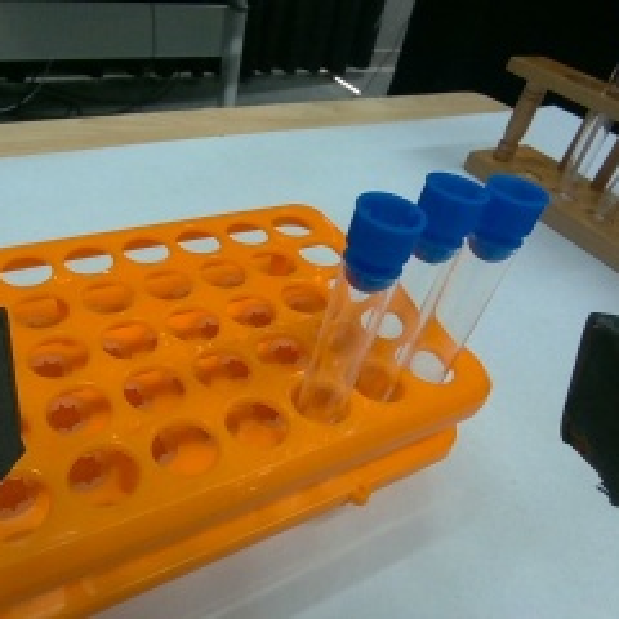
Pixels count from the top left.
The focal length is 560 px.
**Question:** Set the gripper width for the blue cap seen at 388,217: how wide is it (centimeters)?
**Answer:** 1.5 cm

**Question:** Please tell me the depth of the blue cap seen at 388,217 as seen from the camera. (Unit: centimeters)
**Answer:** 13.0 cm

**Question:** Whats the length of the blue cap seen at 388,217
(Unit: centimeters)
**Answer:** 2.3 cm

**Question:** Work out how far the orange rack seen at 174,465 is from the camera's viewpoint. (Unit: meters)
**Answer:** 0.156 m

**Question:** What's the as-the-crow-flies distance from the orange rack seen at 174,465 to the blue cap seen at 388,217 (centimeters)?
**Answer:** 8.8 cm

